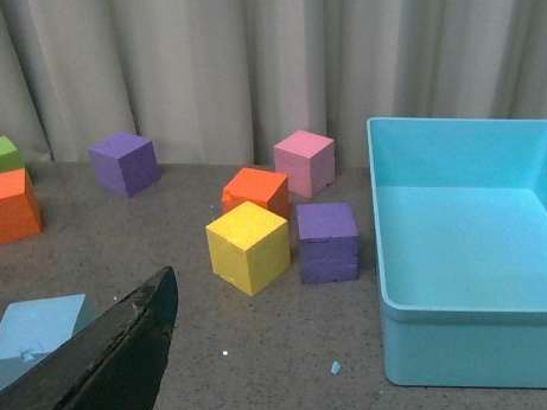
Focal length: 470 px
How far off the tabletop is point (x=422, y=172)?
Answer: 23 mm.
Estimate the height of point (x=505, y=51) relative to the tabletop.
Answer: 173 mm.
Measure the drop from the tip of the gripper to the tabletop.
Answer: 272 mm.
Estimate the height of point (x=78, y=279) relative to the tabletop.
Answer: 0 mm.
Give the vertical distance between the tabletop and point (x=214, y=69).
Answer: 151 mm.
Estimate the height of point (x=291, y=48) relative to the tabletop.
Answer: 176 mm.
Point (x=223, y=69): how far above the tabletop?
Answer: 150 mm.
